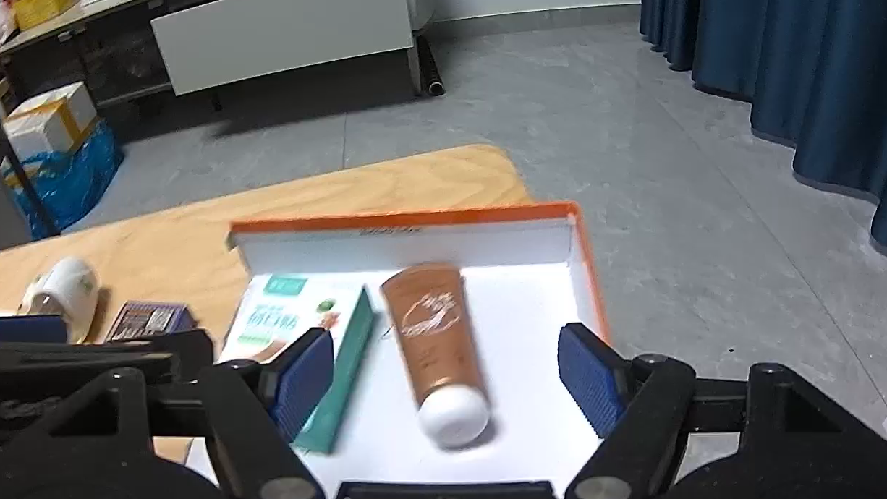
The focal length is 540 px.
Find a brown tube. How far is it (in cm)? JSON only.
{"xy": [427, 304], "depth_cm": 29.8}
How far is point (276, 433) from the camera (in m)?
0.07
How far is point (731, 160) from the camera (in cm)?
104.2
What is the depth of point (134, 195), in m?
1.19
